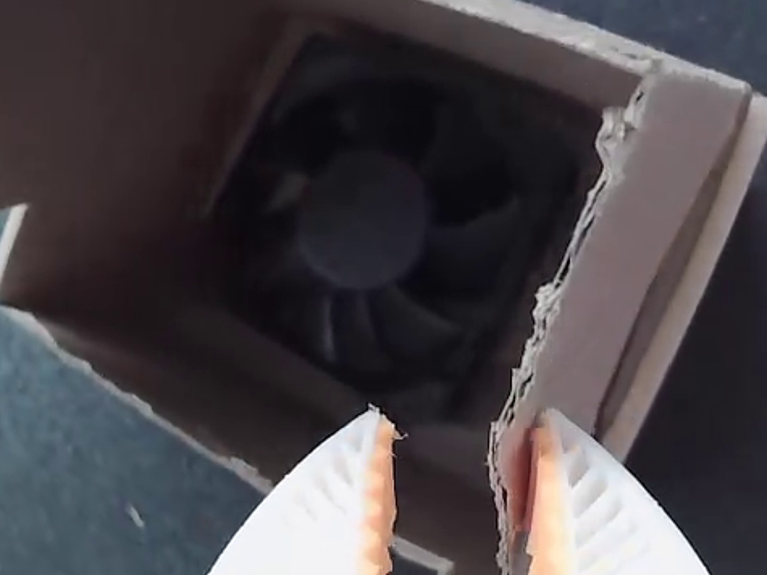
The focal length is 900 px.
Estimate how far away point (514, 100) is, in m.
0.255
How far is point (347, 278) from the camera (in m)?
0.259
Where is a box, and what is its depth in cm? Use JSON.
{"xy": [112, 47], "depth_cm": 21.6}
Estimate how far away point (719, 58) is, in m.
0.268
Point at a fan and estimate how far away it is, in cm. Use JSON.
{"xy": [393, 223], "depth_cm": 25.6}
